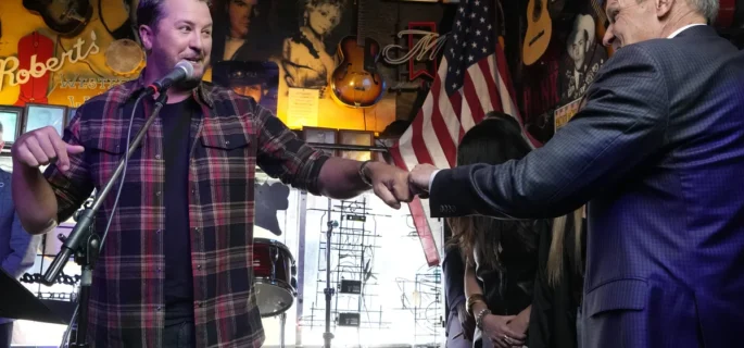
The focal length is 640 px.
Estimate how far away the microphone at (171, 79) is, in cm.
171.3
